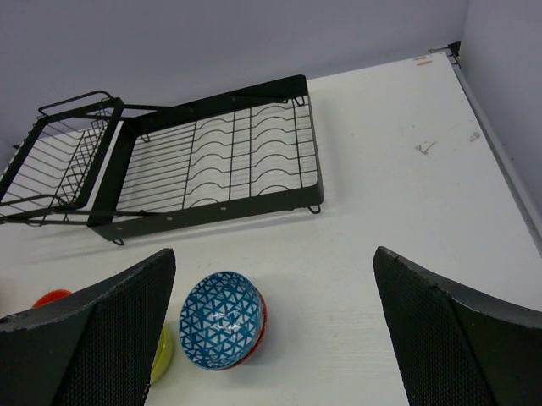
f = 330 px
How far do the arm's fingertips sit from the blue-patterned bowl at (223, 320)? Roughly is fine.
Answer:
approximately 32 centimetres
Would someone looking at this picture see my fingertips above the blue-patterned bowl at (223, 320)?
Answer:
yes
